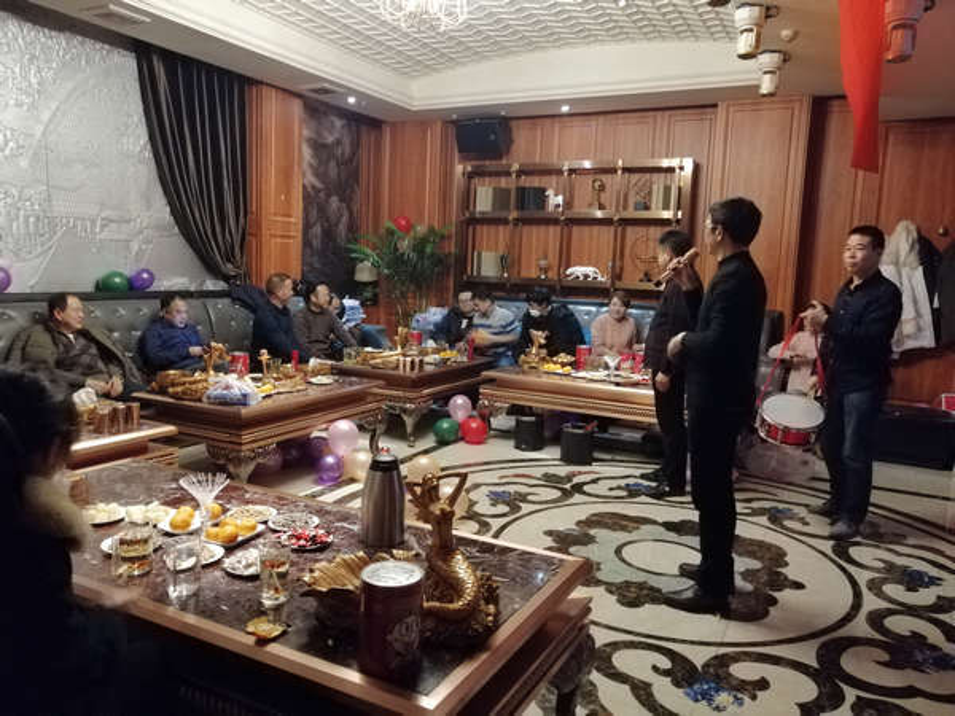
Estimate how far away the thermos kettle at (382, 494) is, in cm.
236.0
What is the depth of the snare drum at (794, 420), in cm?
420.0
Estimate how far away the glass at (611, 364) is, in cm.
574.9
